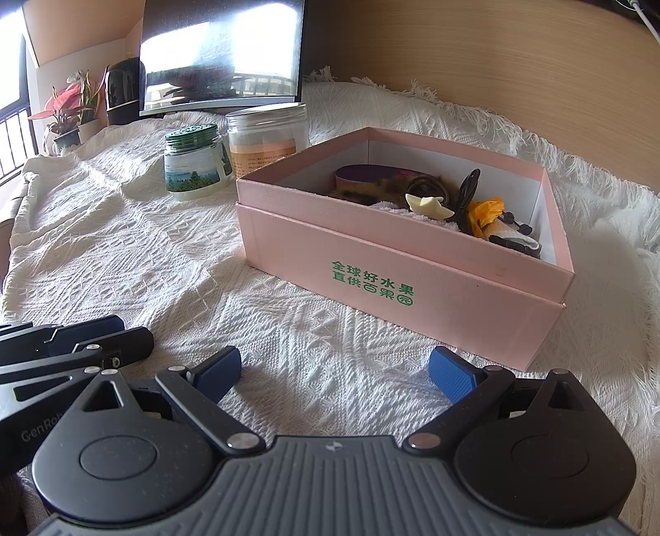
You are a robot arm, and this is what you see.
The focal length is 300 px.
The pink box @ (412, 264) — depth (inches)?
About 5.7 in.
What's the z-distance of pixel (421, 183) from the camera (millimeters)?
Roughly 230 mm.
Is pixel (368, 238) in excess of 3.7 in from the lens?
yep
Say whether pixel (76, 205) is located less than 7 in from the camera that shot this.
nope
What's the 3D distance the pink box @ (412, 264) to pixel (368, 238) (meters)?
Looks like 0.025 m.
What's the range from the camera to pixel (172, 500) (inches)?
Around 1.4 in.
